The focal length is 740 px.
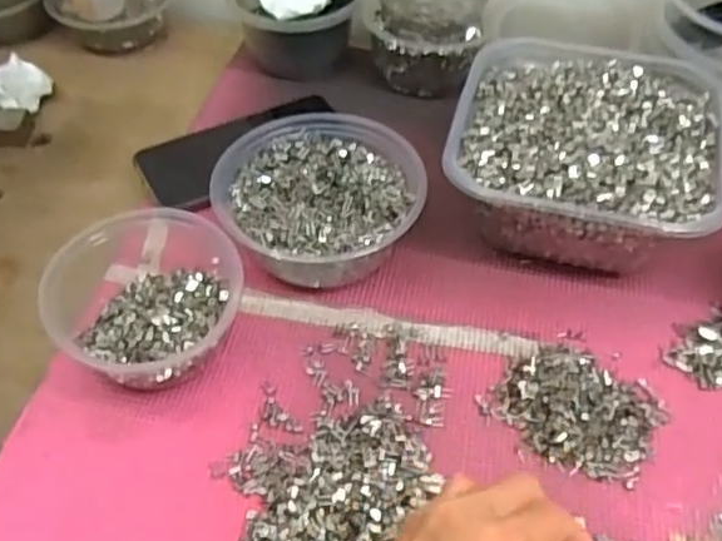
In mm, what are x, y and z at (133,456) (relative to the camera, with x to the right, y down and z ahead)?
(-129, 105, 417)

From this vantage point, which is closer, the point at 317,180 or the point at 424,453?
the point at 424,453

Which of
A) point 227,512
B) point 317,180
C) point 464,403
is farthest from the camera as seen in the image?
point 317,180

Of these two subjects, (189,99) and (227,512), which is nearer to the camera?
(227,512)

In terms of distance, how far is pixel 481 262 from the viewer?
0.508m

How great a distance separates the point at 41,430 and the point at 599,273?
362 mm

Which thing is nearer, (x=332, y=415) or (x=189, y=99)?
(x=332, y=415)

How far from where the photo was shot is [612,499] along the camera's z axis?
397mm

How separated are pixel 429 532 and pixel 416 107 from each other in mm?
397

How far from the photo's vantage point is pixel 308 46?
0.643 meters

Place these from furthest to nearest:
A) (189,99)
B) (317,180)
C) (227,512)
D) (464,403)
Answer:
(189,99), (317,180), (464,403), (227,512)

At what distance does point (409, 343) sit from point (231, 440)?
0.403 feet

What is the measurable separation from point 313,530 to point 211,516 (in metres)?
0.057

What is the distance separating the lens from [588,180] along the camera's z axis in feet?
1.441

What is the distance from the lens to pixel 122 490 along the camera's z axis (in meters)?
0.403

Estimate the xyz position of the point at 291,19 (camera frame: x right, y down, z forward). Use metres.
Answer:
(-0.055, -0.199, 0.585)

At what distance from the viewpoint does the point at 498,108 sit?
50.7cm

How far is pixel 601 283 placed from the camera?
1.614ft

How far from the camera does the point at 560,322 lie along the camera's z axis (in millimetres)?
472

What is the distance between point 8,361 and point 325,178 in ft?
0.779

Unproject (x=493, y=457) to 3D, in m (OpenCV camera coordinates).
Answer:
(0.074, 0.105, 0.413)

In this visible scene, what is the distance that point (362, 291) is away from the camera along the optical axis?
49.1 cm

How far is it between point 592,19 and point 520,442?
0.372 m
